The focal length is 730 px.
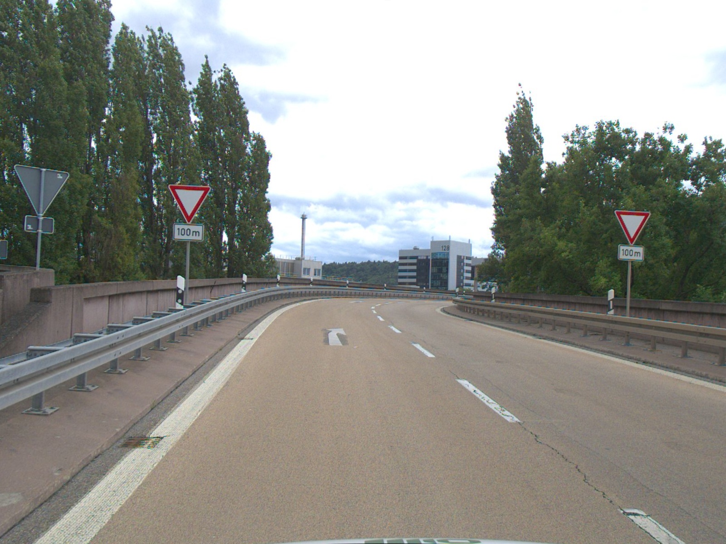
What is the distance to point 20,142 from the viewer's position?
3352 centimetres

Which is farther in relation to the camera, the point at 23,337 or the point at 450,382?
the point at 450,382

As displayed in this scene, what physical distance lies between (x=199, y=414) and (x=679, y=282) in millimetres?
26516

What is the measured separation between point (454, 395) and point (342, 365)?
3.18 m

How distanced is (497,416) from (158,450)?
3550mm

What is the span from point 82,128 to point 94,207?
21.6 ft

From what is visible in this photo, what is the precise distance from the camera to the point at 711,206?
26028 millimetres

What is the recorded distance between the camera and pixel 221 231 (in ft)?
194

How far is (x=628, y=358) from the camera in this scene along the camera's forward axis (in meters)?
14.1

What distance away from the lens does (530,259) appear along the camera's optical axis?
108ft

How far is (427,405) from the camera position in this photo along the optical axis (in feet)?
27.9

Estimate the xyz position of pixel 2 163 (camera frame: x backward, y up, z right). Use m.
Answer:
(-32.85, 4.57, -15.95)

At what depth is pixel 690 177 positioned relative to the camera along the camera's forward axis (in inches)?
1160

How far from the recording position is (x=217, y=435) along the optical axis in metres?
6.83

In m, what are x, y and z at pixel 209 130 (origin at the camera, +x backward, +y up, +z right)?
(-58.72, 10.74, -12.23)

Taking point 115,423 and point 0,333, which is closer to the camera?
point 115,423

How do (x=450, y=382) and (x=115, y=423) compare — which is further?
(x=450, y=382)

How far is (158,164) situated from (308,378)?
4374 cm

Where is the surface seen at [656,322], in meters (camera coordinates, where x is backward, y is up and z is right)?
(-14.57, -0.97, 5.90)

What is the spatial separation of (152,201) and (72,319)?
1680 inches

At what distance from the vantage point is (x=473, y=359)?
13.4 m

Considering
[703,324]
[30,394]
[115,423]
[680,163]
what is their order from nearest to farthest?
[30,394], [115,423], [703,324], [680,163]

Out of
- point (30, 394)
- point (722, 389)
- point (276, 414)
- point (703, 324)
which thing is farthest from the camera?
point (703, 324)
